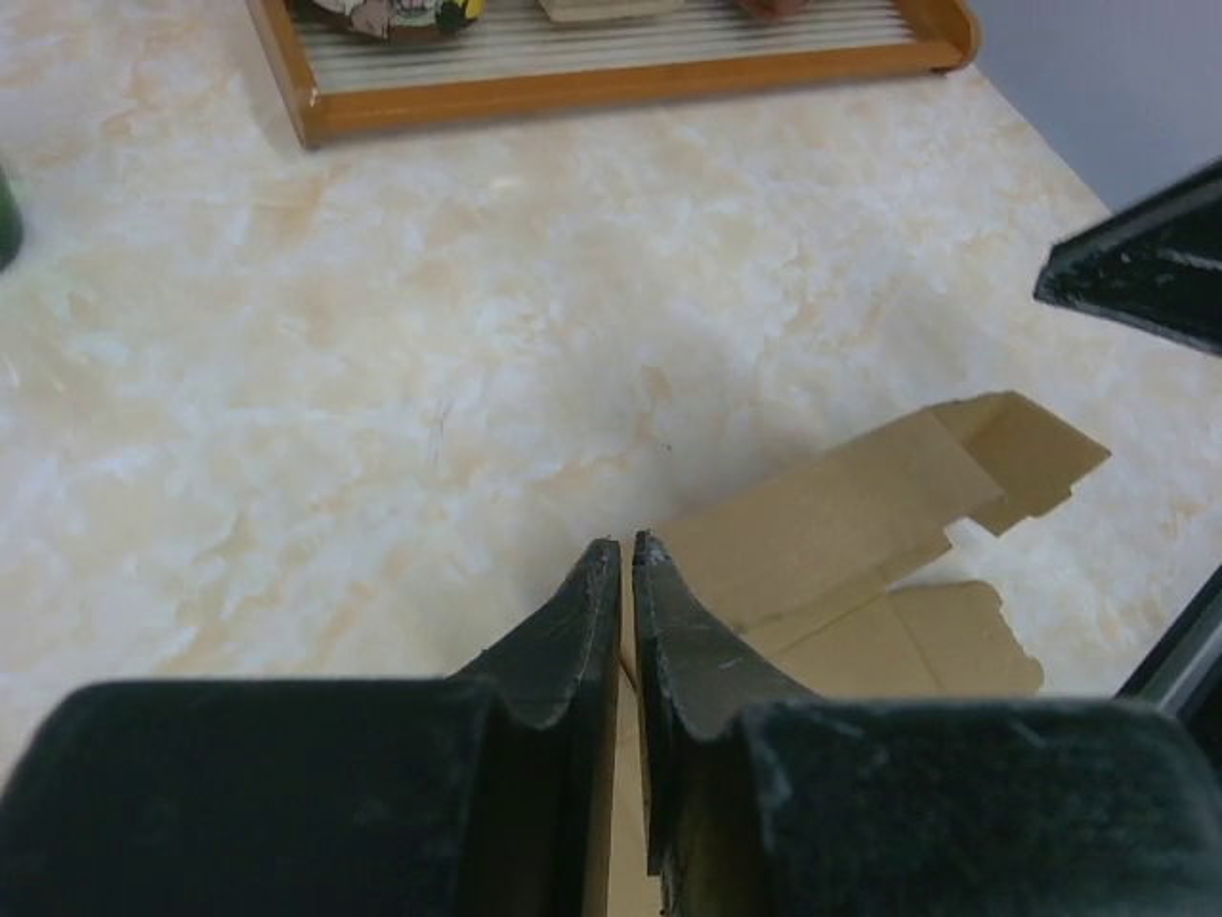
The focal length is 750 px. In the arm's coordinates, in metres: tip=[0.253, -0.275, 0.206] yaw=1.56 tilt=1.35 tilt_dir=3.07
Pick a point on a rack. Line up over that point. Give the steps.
Rack: at (516, 65)
Spot straight below the gripper: (504, 702)
Error right in the picture ~ -0.026 m
Error up in the picture ~ 0.360 m
Picture right, in the arm's axes = (cos(yaw), sin(yaw)) = (cos(1.56), sin(1.56)) = (0.011, 1.000)
Picture up, in the arm's axes = (-sin(yaw), cos(yaw)) = (-1.000, 0.011)
Move = error right * picture right + error up * picture up = -0.026 * (0.011, 1.000) + 0.360 * (-1.000, 0.011) = (-0.360, -0.022) m
Goal = tip + move = (0.253, -0.275) + (-0.360, -0.022) = (-0.107, -0.297) m
Length of the move = sqrt((-0.360)**2 + (-0.022)**2) = 0.361 m
Lined up before moving (within 0.02 m)? 0.361 >= 0.02, so no
